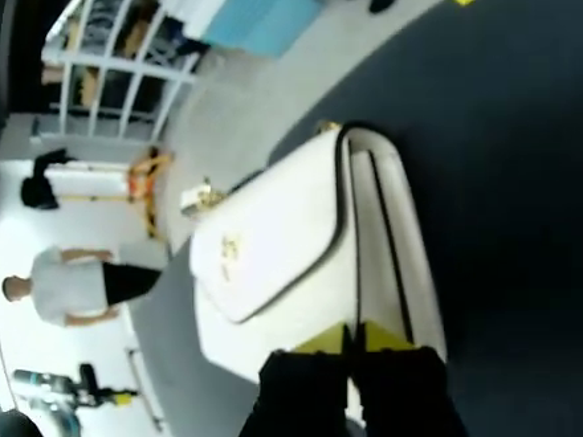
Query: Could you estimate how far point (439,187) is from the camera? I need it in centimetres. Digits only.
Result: 14.1
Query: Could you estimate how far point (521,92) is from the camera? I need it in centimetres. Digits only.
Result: 10.1
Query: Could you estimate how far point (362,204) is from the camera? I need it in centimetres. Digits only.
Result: 13.9
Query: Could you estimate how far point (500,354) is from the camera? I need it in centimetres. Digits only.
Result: 10.9
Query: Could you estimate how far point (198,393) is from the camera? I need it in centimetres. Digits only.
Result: 46.8
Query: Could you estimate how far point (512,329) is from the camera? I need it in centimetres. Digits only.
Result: 10.6
